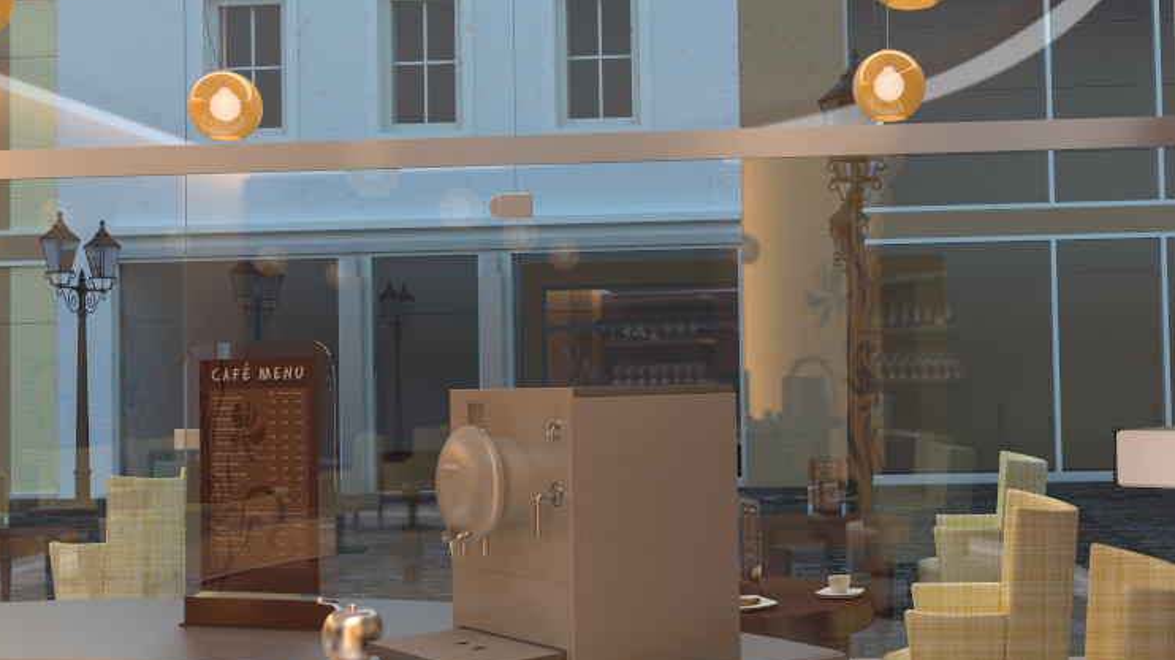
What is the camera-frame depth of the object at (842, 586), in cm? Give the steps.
Opposite edges: (815, 591), (864, 591)
Physical size parallel to the image plane ≈ 17.3 cm
Size in pixels = 864 − 815 = 49 px
Focal length ≈ 1400 px
Depth = focal length × physical size ÷ size in pixels = 1400 × 17.3 ÷ 49 = 494.3 cm
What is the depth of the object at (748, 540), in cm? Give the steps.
Opposite edges: (750, 498), (750, 594)
Physical size parallel to the image plane ≈ 34.2 cm
Size in pixels = 594 − 498 = 96 px
Depth = focal length × physical size ÷ size in pixels = 1400 × 34.2 ÷ 96 = 498.8 cm
